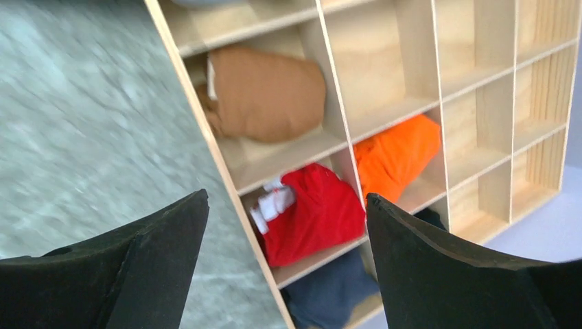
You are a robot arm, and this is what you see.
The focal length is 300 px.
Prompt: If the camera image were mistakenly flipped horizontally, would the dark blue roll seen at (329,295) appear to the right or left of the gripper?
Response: Left

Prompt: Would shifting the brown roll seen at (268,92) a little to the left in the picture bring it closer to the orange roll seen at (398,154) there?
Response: No

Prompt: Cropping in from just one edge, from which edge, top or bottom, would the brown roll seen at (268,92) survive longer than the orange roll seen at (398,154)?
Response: Bottom

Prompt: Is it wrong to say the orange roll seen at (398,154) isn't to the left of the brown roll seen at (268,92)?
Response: No

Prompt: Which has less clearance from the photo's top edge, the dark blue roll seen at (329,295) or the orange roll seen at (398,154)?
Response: The orange roll

